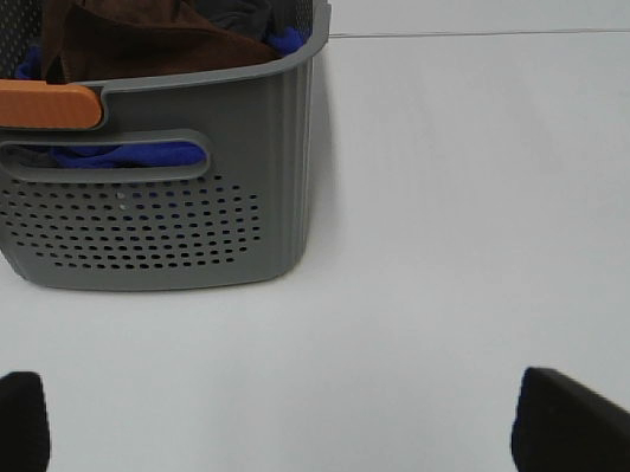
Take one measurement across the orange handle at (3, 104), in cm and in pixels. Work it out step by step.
Actual size ≈ 2.6 cm
Edge pixels: (2, 127), (5, 80)
Apparent size = √((5 − 2)² + (127 − 80)²) = 47 px
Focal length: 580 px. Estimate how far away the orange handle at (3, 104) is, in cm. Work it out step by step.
Depth = focal length × actual size / apparent size = 580 × 2.6 / 47 = 32.1 cm
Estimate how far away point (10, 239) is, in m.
0.411
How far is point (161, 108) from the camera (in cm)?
31.2
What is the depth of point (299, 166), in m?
0.381
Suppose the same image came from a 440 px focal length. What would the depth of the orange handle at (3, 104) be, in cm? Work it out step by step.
Depth = focal length × actual size / apparent size = 440 × 2.6 / 47 = 24.3 cm
